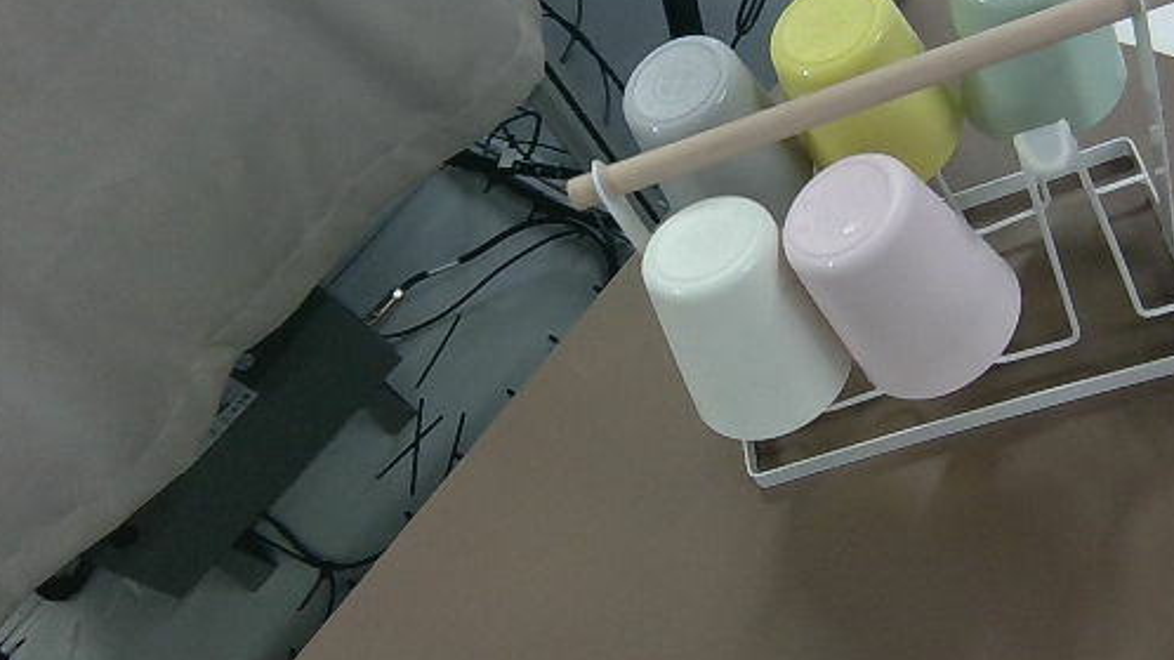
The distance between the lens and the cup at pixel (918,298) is 41.4 centimeters.
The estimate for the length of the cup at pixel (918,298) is 10.2 centimeters.
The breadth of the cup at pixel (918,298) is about 6.4 centimeters.
